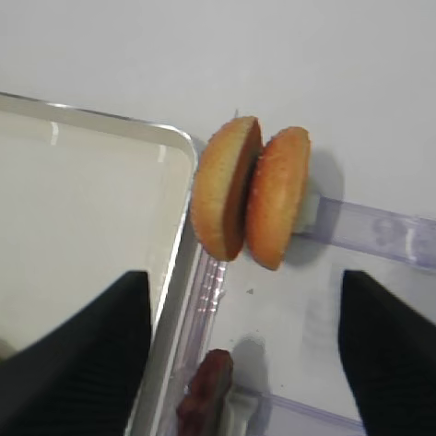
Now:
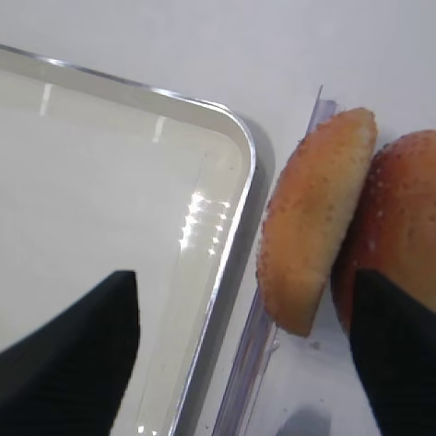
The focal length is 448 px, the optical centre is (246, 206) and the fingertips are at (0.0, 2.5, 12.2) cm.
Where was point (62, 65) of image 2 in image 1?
[66, 107]
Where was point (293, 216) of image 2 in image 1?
[203, 172]
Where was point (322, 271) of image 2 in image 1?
[220, 201]
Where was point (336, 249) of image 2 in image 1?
[226, 187]
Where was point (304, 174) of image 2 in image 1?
[210, 149]
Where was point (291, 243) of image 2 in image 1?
[202, 187]
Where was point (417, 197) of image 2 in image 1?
[276, 159]
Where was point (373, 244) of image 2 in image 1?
[255, 190]
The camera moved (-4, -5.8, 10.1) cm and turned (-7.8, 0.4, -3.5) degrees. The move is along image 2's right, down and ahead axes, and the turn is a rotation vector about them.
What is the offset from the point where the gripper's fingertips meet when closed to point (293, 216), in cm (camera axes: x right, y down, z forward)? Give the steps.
Match in image 1: (203, 172)
Lens distortion: small
Without the rotation = (203, 172) rotated by (7.8, -0.4, 3.5) degrees = (203, 107)
Disparity in y = 107 - 216 = -109 px
Pixels from centre = 107 - 206 = -99 px
Depth = (focal length * move down - pixels from centre * move ahead) / disparity = (448 * (-5.8) - (-99) * 10.1) / (-109) = (-2598.4 - (-999.9)) / (-109) = -1598.5 / (-109) = 14.7 cm
Right of the camera = (x - centre x) * depth / focal length = (293 - 246) * 14.7 / 448 = 1.5 cm
Down from the camera = (y - centre y) * depth / focal length = (216 - 206) * 14.7 / 448 = 0.3 cm
From the fingertips = (right, down, depth) - fingertips = (1.5, 0.3, 14.7) - (0.0, 2.5, 12.2) = (1.5, -2.2, 2.5) cm
Is that point where the fingertips would close? no
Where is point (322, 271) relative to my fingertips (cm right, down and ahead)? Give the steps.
Match in image 1: (220, 201)
Lens distortion: small
Without the rotation = (220, 201) rotated by (7.8, -0.4, 3.5) degrees = (219, 138)
Disparity in y = 138 - 271 = -133 px
Pixels from centre = 138 - 206 = -68 px
Depth = (focal length * move down - pixels from centre * move ahead) / disparity = (448 * (-5.8) - (-68) * 10.1) / (-133) = (-2598.4 - (-686.8)) / (-133) = -1911.6 / (-133) = 14.4 cm
Right of the camera = (x - centre x) * depth / focal length = (322 - 246) * 14.4 / 448 = 2.4 cm
Down from the camera = (y - centre y) * depth / focal length = (271 - 206) * 14.4 / 448 = 2.1 cm
From the fingertips = (right, down, depth) - fingertips = (2.4, 2.1, 14.4) - (0.0, 2.5, 12.2) = (2.4, -0.4, 2.2) cm
Is that point where the fingertips would close? no
